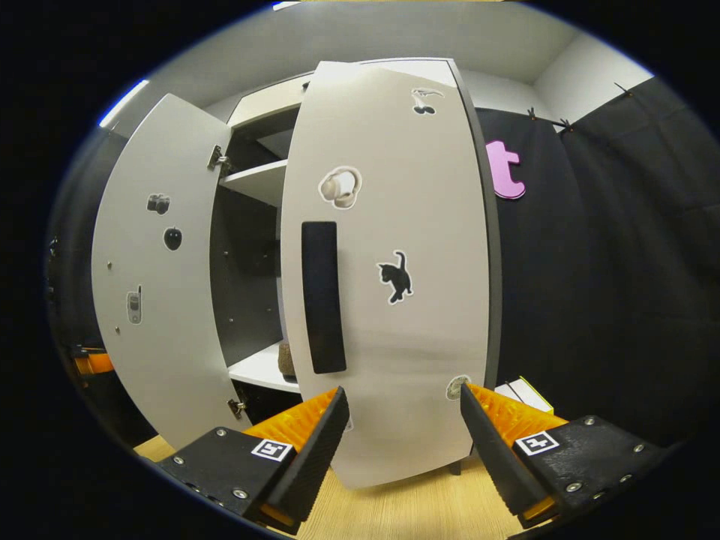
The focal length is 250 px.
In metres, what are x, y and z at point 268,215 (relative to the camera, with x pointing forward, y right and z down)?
(0.666, -0.276, -0.182)

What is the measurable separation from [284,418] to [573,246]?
97.8 centimetres

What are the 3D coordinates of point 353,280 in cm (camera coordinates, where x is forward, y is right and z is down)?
(28.3, -0.8, 1.3)

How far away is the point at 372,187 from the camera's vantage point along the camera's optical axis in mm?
284

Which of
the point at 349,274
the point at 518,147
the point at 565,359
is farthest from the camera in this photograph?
the point at 518,147

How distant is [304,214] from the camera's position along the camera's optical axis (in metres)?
0.284

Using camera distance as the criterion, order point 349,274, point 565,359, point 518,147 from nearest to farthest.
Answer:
1. point 349,274
2. point 565,359
3. point 518,147

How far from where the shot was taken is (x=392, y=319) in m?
0.284

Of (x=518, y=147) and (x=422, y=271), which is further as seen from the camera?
(x=518, y=147)

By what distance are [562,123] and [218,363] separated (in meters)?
1.684

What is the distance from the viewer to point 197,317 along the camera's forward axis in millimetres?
378

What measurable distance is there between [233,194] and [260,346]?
449 mm

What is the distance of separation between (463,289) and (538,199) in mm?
706

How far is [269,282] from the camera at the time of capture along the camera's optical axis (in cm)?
67.1

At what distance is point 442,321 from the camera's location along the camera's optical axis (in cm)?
28.6

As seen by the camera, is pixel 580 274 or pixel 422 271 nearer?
pixel 422 271

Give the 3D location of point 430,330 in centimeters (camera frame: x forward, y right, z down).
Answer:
(28.5, 8.8, 8.7)

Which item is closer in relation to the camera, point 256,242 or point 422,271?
point 422,271

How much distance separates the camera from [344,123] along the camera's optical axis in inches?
11.26

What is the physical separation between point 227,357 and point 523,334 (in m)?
0.872

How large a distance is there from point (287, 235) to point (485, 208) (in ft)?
0.887

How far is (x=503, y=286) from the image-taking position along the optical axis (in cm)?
66.9

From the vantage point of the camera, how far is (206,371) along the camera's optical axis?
1.209 ft
